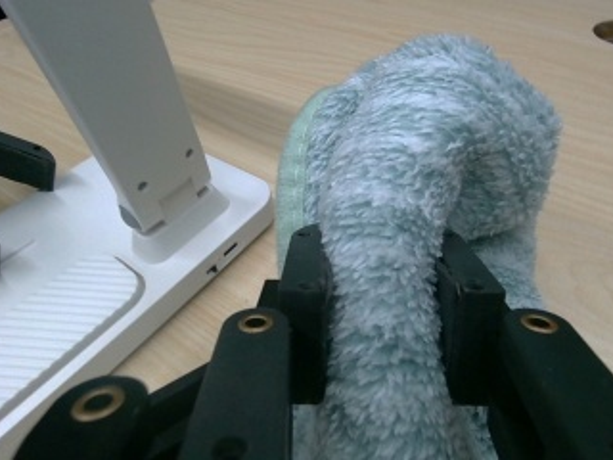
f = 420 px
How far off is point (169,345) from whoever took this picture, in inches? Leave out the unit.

7.1

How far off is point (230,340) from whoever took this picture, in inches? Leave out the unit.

2.6

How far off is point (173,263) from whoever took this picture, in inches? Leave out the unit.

7.4

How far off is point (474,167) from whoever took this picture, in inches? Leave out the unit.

3.7

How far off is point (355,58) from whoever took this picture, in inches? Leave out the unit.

12.9

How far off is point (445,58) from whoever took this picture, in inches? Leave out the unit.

3.8

